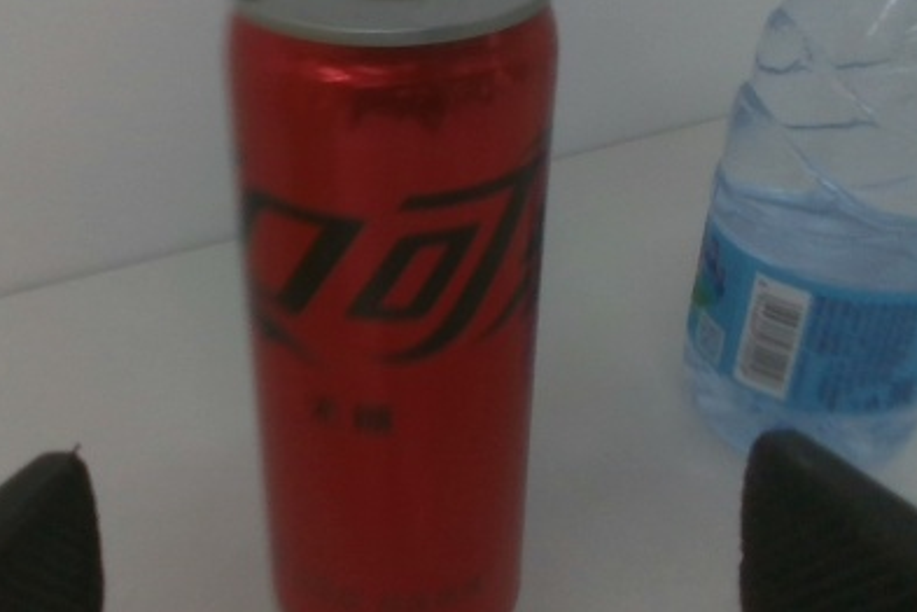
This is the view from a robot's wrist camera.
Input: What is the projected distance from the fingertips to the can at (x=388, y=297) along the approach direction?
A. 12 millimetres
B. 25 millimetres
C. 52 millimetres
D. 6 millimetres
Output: C
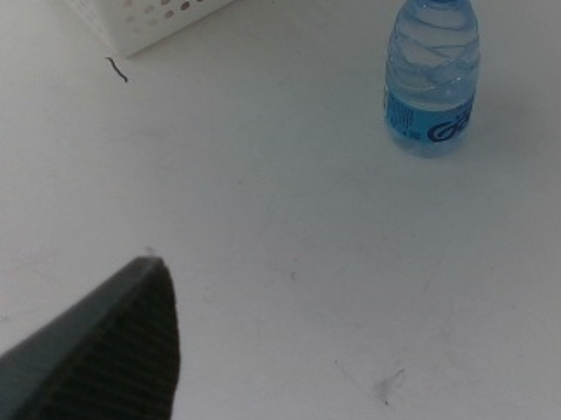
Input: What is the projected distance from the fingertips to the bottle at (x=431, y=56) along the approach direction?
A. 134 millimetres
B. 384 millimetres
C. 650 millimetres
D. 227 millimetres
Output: B
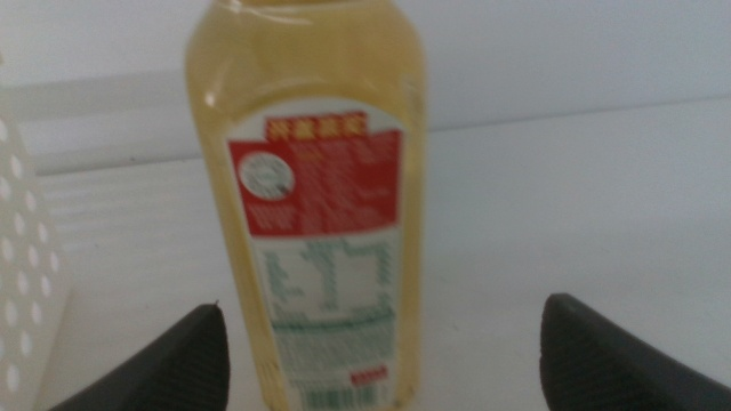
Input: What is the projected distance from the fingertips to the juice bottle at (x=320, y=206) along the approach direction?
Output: 21 millimetres
